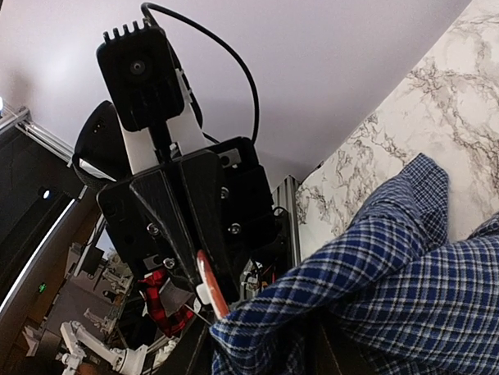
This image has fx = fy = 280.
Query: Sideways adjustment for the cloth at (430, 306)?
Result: 6.3 centimeters to the right
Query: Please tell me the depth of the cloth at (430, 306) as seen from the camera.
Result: 8.3 centimeters
